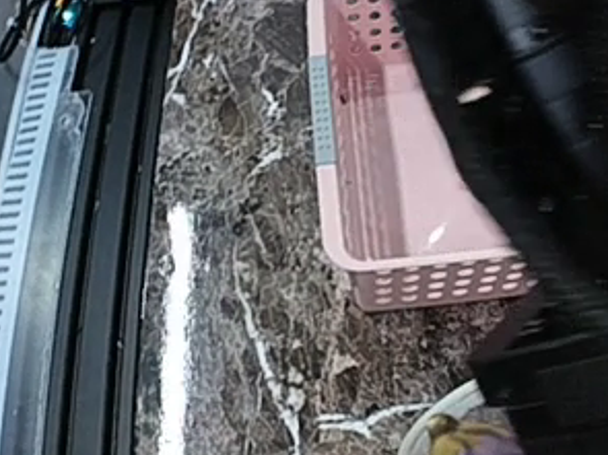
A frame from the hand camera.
the surface at 549,369 compared to the surface at 262,351, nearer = the surface at 549,369
the surface at 81,165 depth (from camera) = 0.498 metres
distance from the surface at 429,217 to the surface at 549,369 = 0.308 metres
depth to the surface at 306,309 = 0.430 metres
the surface at 429,217 depth estimate = 0.449 metres
the surface at 87,423 camera distance = 0.407 metres
